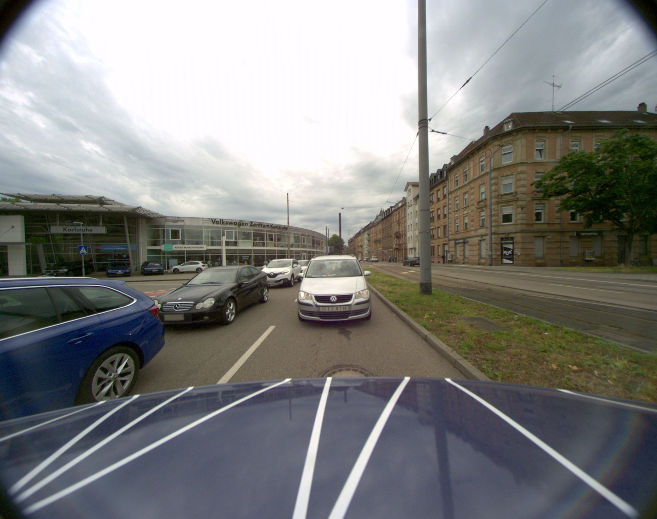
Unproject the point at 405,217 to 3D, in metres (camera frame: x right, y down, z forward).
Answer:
(19.50, -11.51, 59.38)

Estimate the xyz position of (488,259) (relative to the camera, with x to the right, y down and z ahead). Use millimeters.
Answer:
(19761, -304, 28679)

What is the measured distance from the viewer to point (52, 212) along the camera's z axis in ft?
78.9

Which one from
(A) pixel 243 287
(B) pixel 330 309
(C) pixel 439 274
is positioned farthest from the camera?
(C) pixel 439 274

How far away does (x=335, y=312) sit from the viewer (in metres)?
4.80

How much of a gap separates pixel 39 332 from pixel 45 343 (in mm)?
117

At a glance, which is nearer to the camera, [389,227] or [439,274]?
[439,274]

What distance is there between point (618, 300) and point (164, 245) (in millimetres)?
37721

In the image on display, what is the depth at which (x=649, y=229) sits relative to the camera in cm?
2016

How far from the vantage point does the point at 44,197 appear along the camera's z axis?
97.0 ft

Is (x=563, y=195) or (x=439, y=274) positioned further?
(x=563, y=195)

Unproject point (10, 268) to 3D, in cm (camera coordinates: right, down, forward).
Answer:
(-3238, 67, 2341)

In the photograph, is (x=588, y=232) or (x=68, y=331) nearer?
(x=68, y=331)

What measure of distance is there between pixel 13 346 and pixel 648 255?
4592 cm

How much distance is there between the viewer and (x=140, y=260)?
29.0 m

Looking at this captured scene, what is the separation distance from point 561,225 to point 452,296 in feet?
90.0

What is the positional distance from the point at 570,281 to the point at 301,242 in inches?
1422

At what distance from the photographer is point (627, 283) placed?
12527 mm

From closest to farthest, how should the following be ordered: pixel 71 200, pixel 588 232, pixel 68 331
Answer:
pixel 68 331
pixel 588 232
pixel 71 200

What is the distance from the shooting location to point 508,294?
30.7ft

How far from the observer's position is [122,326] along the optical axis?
2.71 meters

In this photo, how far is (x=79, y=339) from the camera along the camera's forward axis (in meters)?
2.24

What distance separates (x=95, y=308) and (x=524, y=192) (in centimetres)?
3450
